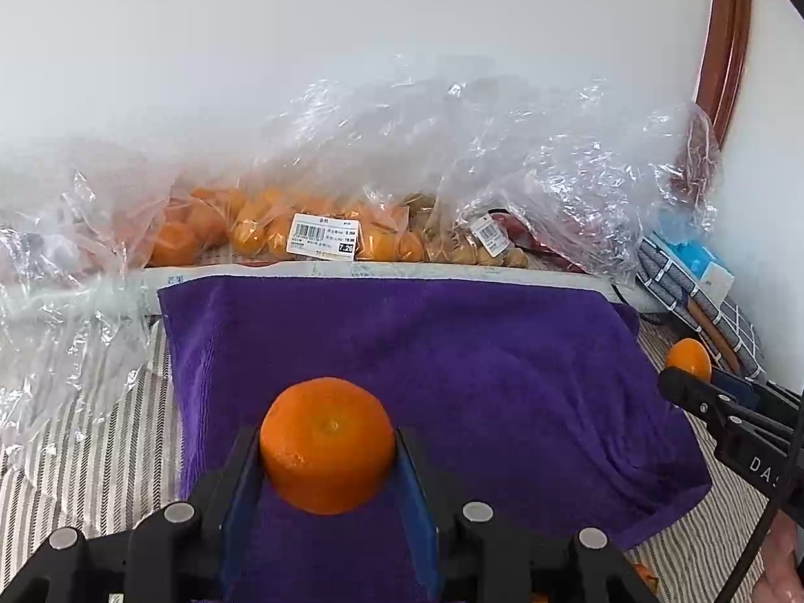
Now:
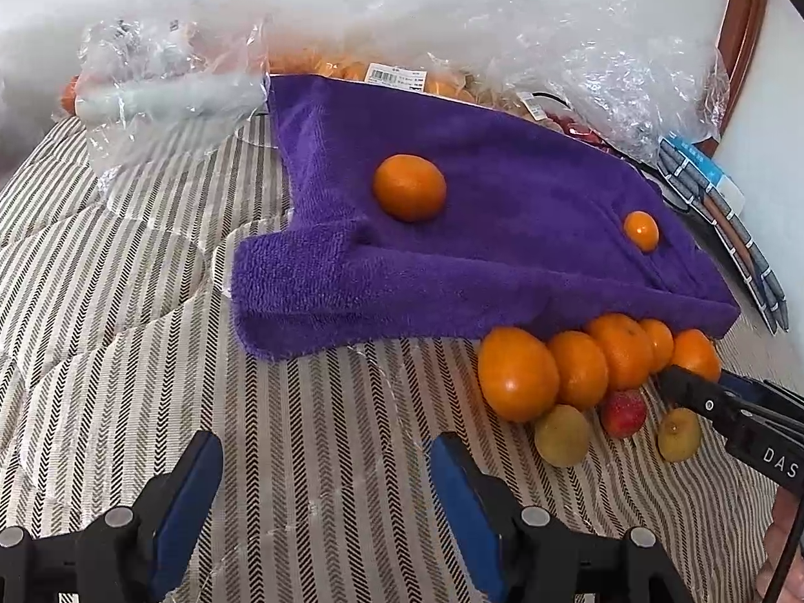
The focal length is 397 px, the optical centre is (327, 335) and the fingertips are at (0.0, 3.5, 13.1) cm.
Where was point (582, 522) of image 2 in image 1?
out of view
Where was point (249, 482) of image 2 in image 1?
out of view
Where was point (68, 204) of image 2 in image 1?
out of view
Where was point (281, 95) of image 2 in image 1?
[176, 316]
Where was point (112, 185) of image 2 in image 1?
[26, 440]
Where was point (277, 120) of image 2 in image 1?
[175, 355]
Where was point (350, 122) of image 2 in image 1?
[252, 345]
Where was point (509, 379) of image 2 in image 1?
out of view
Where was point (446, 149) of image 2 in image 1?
[372, 351]
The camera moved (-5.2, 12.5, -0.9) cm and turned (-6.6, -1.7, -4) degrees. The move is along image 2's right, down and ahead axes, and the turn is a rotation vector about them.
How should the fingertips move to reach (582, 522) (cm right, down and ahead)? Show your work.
In image 1: out of view, so can't triangulate
Estimated depth ≈ 12.1 cm
Right of the camera ≈ 10.2 cm
Down from the camera ≈ 7.4 cm
From the fingertips = (right, down, depth) − fingertips = (10.2, 7.4, 12.1) − (0.0, 3.5, 13.1) = (10.2, 3.9, -1.0) cm
Between the fingers? no
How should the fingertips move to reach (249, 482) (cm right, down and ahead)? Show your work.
In image 1: out of view, so can't triangulate
Estimated depth ≈ 12.2 cm
Right of the camera ≈ -2.6 cm
Down from the camera ≈ 4.8 cm
From the fingertips = (right, down, depth) − fingertips = (-2.6, 4.8, 12.2) − (0.0, 3.5, 13.1) = (-2.6, 1.3, -0.9) cm
Between the fingers? maybe
